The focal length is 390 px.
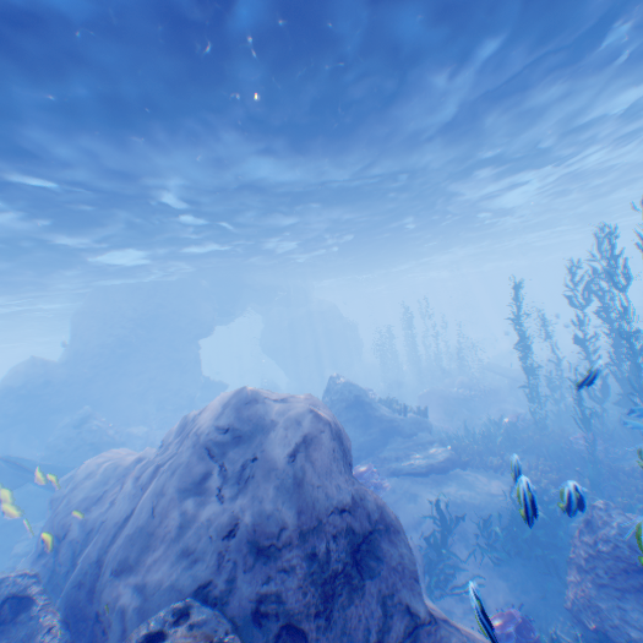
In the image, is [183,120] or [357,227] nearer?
[183,120]

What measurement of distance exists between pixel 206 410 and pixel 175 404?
875 inches

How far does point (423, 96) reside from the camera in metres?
11.1

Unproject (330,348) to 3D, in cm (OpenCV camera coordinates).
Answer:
(96, 281, 4092)

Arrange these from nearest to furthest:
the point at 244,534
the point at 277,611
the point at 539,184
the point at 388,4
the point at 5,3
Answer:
the point at 277,611
the point at 244,534
the point at 5,3
the point at 388,4
the point at 539,184

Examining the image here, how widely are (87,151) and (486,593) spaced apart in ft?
51.7

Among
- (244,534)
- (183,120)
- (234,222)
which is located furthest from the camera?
(234,222)

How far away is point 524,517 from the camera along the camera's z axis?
15.0ft

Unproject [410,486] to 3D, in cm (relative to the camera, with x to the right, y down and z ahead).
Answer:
(302, 555, 1313)

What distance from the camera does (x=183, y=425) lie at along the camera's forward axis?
8.44 metres

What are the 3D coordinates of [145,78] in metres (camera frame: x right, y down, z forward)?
(-3.86, -5.33, 8.68)

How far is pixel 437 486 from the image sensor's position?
12958 millimetres

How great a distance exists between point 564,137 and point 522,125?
3210 millimetres

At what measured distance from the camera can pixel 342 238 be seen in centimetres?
2595

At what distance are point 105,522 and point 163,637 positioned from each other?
4.02 meters

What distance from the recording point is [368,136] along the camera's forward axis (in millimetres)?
12933

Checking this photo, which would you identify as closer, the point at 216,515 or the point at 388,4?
the point at 216,515

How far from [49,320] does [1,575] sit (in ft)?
120

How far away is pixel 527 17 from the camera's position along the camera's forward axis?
28.7ft

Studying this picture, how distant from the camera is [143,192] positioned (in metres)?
14.2

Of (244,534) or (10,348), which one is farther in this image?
(10,348)

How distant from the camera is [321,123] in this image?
38.2 feet

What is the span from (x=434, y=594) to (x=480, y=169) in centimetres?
1661
